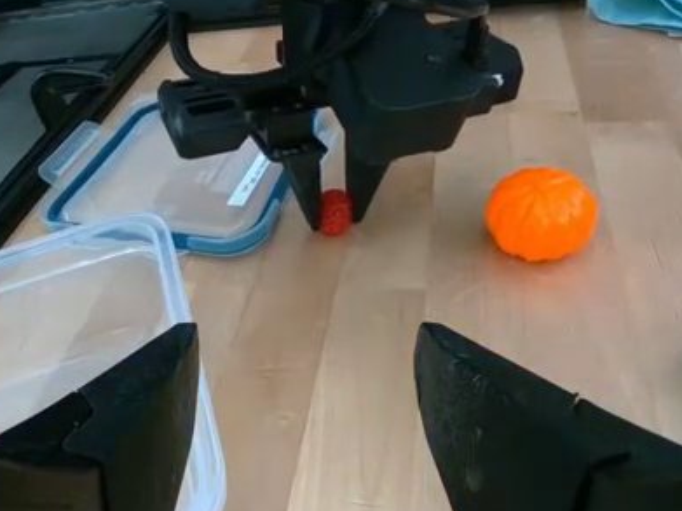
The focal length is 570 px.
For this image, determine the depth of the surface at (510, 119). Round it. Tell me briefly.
41 cm or so.
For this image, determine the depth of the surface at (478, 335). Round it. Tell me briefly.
28 cm or so.
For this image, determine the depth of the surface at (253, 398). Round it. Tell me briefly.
26 cm or so.
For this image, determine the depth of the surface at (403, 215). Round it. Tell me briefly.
35 cm or so.
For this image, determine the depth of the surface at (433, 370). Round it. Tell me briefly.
10 cm or so.
